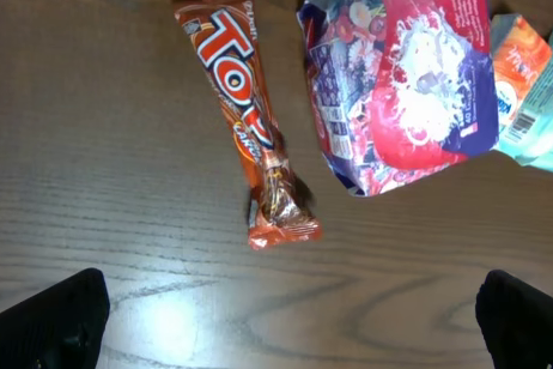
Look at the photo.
Operator: What's the fingertip-to-target distance if the target is the bag at column 402, row 80? Measure in inches.
Robot: 6.8 in.
Operator: The orange packet at column 518, row 70 sits on which side of the fingers, left or right?
Robot: Right.
Operator: I need to know whether the bar at column 247, row 118 is less than 3 in from the hand's fingertips. True or false?
Robot: False.
Operator: Would the orange packet at column 518, row 70 remain out ahead of the end effector after it moves 15 in forward? True or false?
Robot: False.
